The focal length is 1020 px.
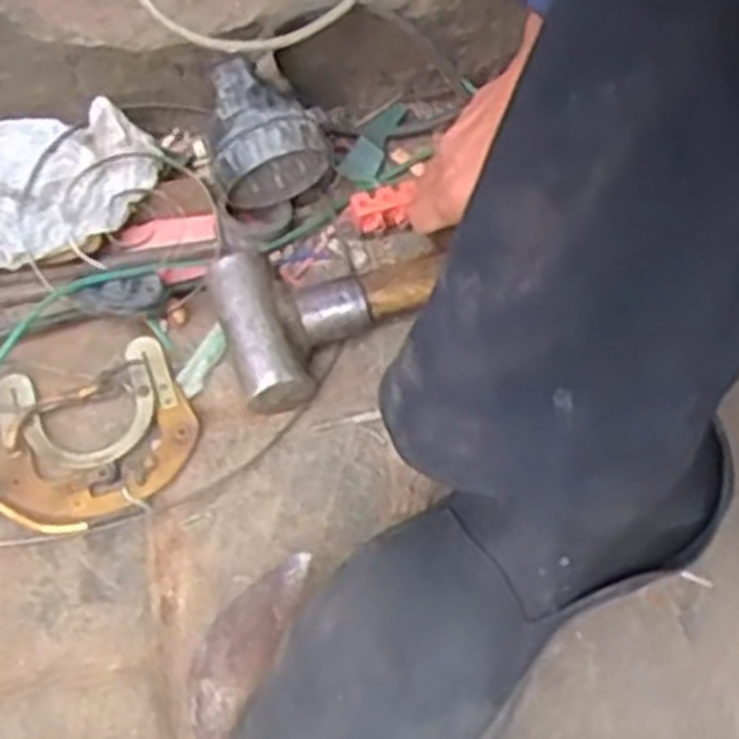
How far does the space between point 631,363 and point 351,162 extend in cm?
41.1

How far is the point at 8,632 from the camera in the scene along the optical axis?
527 millimetres

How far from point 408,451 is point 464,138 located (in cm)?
29.1

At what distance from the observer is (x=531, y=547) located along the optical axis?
1.275 feet

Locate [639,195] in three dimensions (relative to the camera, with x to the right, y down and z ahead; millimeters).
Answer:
(64, -41, 242)

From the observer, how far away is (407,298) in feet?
1.980

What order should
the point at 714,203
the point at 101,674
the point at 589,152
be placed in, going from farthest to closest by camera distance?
the point at 101,674, the point at 714,203, the point at 589,152

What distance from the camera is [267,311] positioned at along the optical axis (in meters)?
0.573

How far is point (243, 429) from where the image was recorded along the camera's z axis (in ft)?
1.924

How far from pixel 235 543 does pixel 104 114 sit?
0.273m

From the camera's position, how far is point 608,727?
20.40 inches

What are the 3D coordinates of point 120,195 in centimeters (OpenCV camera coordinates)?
(-15.0, -10.5, 61.3)

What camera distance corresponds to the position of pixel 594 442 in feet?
1.018

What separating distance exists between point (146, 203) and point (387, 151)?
164mm

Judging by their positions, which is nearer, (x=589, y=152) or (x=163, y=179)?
(x=589, y=152)

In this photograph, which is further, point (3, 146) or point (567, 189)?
point (3, 146)

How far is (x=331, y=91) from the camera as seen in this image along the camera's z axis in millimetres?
684

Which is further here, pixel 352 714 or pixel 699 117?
pixel 352 714

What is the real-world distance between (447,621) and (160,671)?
0.191 m

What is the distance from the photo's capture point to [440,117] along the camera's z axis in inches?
26.76

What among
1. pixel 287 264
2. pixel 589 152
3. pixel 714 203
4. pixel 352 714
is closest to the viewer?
pixel 589 152

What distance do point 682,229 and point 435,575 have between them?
0.668 ft

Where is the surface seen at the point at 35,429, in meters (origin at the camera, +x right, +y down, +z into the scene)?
(-0.184, 0.033, 0.571)
